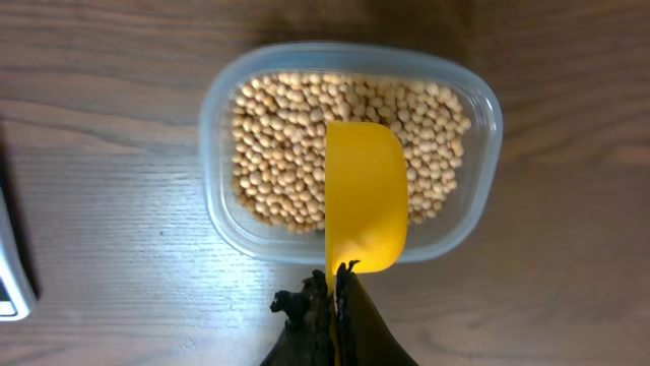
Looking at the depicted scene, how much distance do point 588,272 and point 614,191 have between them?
8.9cm

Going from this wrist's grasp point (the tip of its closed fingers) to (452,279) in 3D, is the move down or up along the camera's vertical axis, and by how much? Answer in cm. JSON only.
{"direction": "down", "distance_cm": 5.7}

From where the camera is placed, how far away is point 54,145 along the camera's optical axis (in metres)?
0.223

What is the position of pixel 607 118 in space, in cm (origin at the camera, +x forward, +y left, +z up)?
(26.2, -23.0, 5.0)

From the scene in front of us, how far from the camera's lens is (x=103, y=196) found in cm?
24.1

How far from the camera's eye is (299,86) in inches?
7.05

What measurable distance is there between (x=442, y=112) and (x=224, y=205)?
5.28 inches

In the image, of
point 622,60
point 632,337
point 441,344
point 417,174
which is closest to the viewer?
point 417,174

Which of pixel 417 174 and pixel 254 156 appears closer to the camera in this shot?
pixel 254 156

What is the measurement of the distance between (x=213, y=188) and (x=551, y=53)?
0.830 ft

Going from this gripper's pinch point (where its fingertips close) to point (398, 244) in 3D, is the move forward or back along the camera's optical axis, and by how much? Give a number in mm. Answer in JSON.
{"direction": "forward", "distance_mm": 21}

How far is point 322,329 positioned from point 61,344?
335 millimetres

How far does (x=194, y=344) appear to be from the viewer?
0.303 meters

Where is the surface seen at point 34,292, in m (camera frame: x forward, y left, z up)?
(0.264, 0.233, -0.090)

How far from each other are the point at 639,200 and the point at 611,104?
0.106 m

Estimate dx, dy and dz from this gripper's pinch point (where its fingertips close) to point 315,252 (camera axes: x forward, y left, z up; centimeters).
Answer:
(10.1, 0.4, -0.7)

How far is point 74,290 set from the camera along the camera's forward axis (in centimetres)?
26.8

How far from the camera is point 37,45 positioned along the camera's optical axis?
0.200 metres

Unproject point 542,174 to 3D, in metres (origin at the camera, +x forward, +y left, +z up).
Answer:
(0.275, -0.186, 0.006)

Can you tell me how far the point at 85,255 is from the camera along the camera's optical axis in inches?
10.11

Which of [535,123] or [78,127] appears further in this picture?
[535,123]

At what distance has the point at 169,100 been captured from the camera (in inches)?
8.68

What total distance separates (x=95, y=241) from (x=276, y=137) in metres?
0.180

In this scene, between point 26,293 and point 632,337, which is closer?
point 26,293

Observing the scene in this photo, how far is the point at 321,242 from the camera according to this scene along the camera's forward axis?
0.658 feet

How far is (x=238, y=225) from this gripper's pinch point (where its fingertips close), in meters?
0.102

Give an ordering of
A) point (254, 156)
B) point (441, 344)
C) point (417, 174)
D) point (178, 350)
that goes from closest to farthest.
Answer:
1. point (254, 156)
2. point (417, 174)
3. point (178, 350)
4. point (441, 344)
